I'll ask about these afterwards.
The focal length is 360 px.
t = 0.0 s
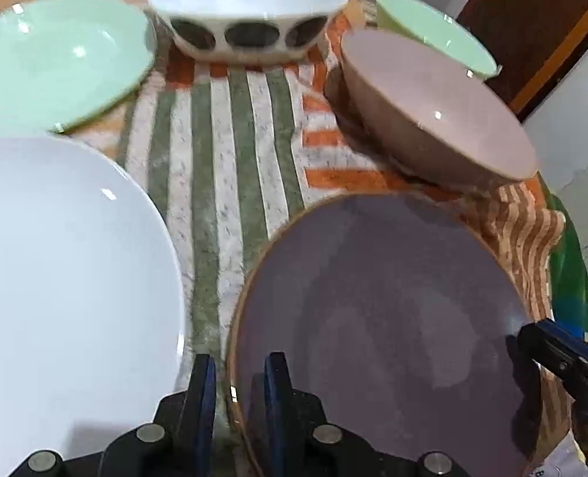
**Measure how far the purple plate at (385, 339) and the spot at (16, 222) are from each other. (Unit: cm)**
about 19.1 centimeters

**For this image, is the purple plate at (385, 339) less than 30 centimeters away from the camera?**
yes

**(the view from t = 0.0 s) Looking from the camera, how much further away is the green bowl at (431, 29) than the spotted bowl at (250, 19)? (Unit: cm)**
about 16.8 centimeters

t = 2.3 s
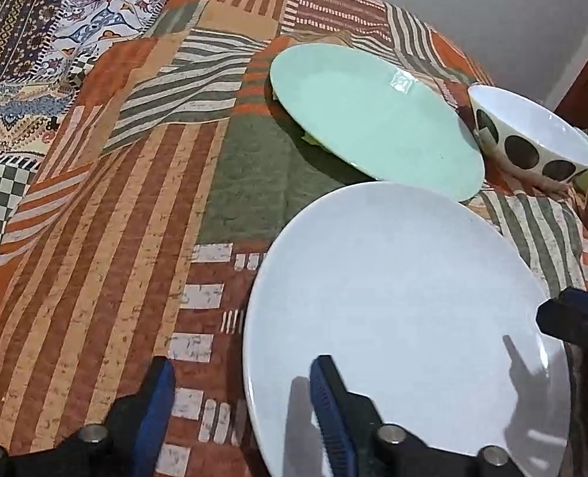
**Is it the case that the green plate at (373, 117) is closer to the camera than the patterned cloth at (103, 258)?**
no

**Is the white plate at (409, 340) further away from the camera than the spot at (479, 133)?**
no

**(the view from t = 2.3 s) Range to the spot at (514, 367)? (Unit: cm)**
about 16.6 centimeters

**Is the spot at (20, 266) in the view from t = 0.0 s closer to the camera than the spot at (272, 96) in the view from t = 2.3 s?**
yes

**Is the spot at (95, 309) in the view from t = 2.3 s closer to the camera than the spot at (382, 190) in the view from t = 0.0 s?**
yes

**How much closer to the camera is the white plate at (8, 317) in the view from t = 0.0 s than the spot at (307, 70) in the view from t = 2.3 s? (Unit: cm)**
14.9 centimeters

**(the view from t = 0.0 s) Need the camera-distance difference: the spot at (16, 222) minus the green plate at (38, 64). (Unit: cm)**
about -5.8 centimeters

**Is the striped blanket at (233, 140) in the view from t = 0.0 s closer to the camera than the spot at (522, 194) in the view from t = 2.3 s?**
yes

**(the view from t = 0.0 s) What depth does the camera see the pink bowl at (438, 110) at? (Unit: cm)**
about 26.1 centimeters

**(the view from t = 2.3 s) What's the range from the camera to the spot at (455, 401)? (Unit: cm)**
about 14.5 centimeters

